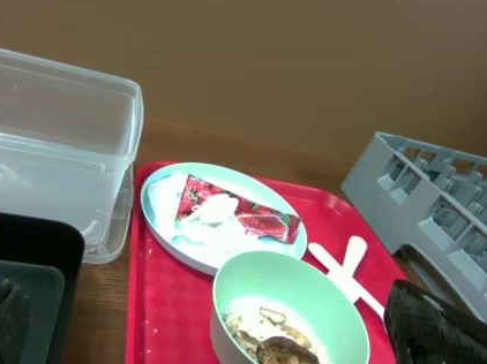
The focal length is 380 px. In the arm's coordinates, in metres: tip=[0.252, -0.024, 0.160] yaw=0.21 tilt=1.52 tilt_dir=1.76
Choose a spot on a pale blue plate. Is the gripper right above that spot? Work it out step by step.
Pale blue plate: pixel (192, 253)
Spot straight below the gripper: below the image
Error right in the image ~ 0.036 m
Error up in the image ~ 0.202 m
Image right, in the arm's axes = (cos(yaw), sin(yaw)) = (cos(0.21), sin(0.21)) = (0.978, 0.208)
Image up, in the arm's axes = (-sin(yaw), cos(yaw)) = (-0.208, 0.978)
Move = error right * image right + error up * image up = 0.036 * (0.978, 0.208) + 0.202 * (-0.208, 0.978) = (-0.007, 0.205) m
Goal = tip + move = (0.252, -0.024) + (-0.007, 0.205) = (0.245, 0.181) m
Length of the move = sqrt((-0.007)**2 + 0.205**2) = 0.205 m
Lined up (within 0.02 m)? 0.205 >= 0.02, so no
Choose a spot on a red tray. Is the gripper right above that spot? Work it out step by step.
Red tray: pixel (169, 343)
Spot straight below the gripper: below the image
Error right in the image ~ 0.023 m
Error up in the image ~ 0.110 m
Image right, in the arm's axes = (cos(yaw), sin(yaw)) = (cos(0.21), sin(0.21)) = (0.978, 0.208)
Image up, in the arm's axes = (-sin(yaw), cos(yaw)) = (-0.208, 0.978)
Move = error right * image right + error up * image up = 0.023 * (0.978, 0.208) + 0.110 * (-0.208, 0.978) = (0.000, 0.112) m
Goal = tip + move = (0.252, -0.024) + (0.000, 0.112) = (0.252, 0.088) m
Length of the move = sqrt(0.000**2 + 0.112**2) = 0.112 m
Lined up (within 0.02 m)? 0.112 >= 0.02, so no
